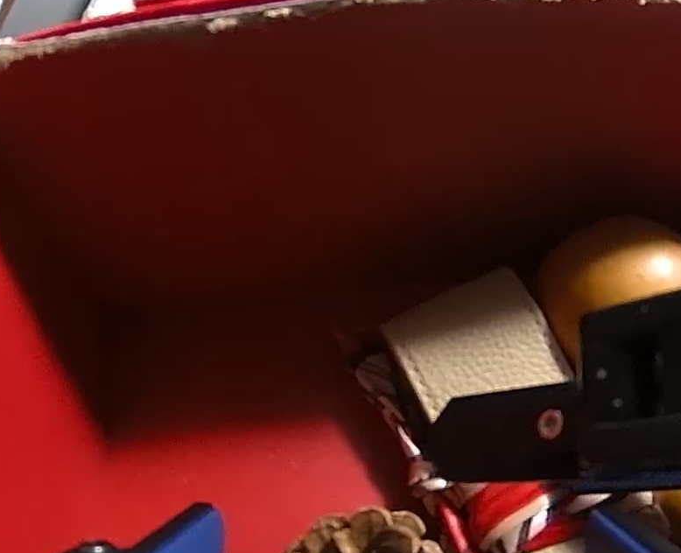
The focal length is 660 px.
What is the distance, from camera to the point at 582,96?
0.481 feet

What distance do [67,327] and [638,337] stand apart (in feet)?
0.551

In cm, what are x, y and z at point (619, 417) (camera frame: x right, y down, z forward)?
(3.1, 1.5, 6.6)

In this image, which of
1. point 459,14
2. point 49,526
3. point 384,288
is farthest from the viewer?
point 384,288

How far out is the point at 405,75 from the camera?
5.49 inches

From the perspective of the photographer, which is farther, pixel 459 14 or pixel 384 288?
pixel 384 288

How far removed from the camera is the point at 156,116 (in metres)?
0.141

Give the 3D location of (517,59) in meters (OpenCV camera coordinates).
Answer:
(0.038, -0.049, 0.137)

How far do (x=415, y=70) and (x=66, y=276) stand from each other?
120 millimetres

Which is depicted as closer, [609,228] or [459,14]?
[459,14]

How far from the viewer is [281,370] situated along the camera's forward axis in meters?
0.214

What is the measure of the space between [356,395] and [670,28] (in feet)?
0.467

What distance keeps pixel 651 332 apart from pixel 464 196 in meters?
0.116

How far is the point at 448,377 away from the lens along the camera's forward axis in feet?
0.588

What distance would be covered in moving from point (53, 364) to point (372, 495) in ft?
0.339

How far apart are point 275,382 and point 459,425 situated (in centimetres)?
10.2

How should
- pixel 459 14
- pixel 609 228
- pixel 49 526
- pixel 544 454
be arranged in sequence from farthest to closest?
pixel 609 228, pixel 49 526, pixel 459 14, pixel 544 454

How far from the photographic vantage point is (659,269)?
16.6cm

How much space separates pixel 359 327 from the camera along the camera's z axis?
0.698 feet

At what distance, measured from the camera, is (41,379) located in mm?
166

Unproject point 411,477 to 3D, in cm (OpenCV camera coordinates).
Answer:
(2.0, 5.8, 18.1)

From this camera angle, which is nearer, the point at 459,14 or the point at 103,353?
the point at 459,14

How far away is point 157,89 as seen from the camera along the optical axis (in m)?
0.134
